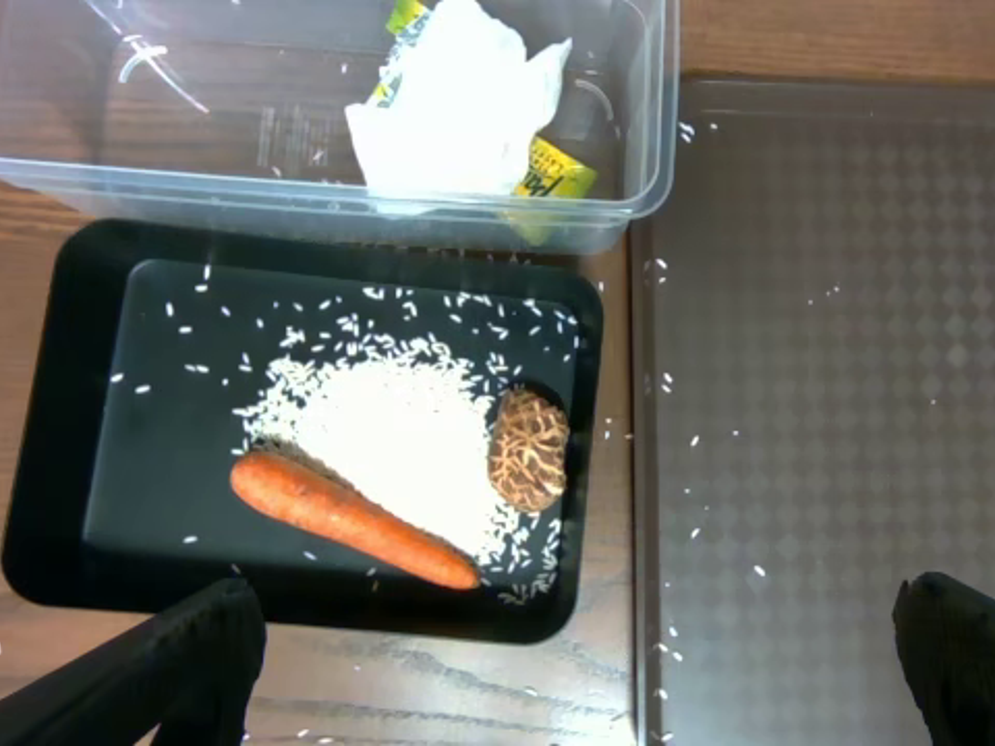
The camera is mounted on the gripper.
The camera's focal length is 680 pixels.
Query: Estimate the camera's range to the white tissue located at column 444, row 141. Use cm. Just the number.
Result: 33.9
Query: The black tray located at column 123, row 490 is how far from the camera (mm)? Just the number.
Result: 352
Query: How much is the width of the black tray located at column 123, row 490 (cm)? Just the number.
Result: 19.8
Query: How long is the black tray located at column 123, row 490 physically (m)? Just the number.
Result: 0.278
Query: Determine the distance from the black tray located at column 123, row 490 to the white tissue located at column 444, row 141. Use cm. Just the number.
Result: 24.9
